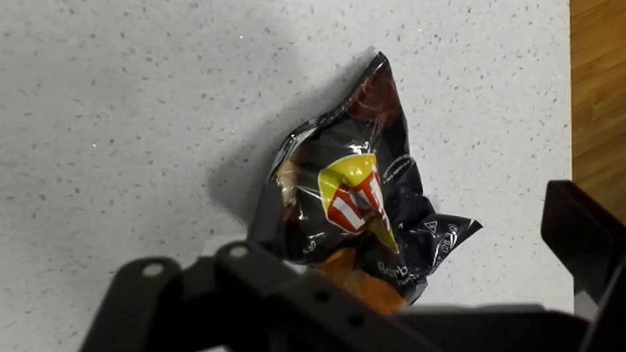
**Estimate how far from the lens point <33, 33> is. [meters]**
0.215 m

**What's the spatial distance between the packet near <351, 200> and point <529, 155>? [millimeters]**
165 mm

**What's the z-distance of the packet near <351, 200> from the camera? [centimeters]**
27.5 cm

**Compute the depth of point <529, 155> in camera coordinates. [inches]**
14.1 in

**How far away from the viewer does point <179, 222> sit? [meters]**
0.286 m

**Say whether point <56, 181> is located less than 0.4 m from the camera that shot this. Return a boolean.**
true

